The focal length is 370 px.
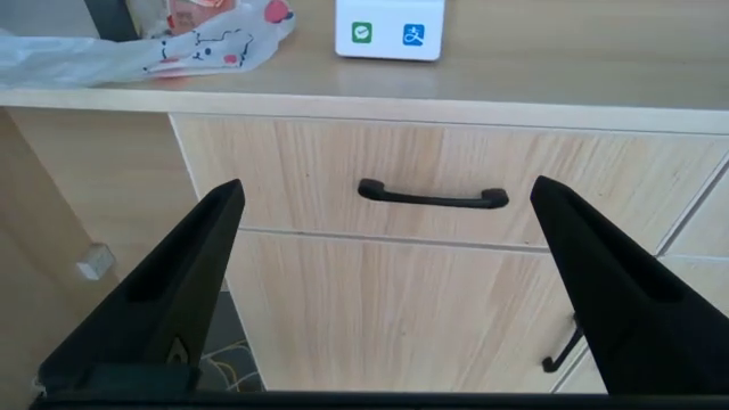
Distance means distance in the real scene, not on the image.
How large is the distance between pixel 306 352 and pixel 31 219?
943 millimetres

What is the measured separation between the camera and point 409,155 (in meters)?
0.351

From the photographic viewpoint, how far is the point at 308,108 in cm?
32.0

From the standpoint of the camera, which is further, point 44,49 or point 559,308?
point 559,308

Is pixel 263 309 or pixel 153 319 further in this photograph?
pixel 263 309

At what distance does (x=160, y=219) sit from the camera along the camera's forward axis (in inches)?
41.31

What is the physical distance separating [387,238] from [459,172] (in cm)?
11.5

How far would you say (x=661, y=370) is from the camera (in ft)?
0.228

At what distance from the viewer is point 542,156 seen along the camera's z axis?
34.6cm

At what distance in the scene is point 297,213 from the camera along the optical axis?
403 mm

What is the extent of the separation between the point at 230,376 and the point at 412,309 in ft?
2.685

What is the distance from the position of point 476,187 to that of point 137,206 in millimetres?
984

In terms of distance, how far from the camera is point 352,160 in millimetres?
356

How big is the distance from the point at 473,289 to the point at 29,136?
1.066 meters

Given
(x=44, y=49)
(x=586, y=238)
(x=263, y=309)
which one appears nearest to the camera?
(x=586, y=238)

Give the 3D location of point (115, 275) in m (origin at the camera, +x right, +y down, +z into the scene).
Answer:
(-0.845, 0.234, 1.254)

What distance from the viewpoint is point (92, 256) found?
3.793 feet

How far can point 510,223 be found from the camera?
0.405 metres

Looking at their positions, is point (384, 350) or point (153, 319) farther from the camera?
point (384, 350)

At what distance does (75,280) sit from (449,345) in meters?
1.213

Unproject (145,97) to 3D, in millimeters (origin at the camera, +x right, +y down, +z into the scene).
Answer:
(-187, -93, 316)

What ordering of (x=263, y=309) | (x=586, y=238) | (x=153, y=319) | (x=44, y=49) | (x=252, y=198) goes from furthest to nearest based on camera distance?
(x=263, y=309) → (x=252, y=198) → (x=44, y=49) → (x=586, y=238) → (x=153, y=319)

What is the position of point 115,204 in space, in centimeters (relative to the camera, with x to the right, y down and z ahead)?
(-68.7, -0.5, 101.9)
